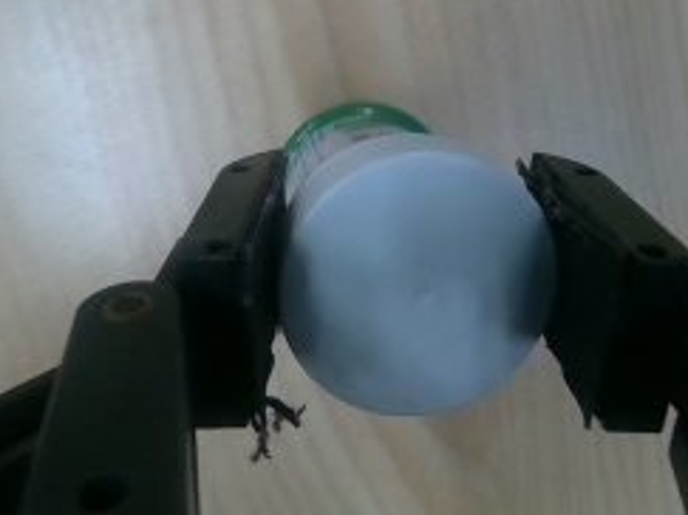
Prompt: 0.02 metres wide hole, the small bottle at column 417, row 258 pass or not
A: No B: Yes
Response: A: No

Prompt: Estimate the camera's range to the small bottle at column 417, row 258.
A: 0.147 metres B: 0.081 metres
Response: B: 0.081 metres

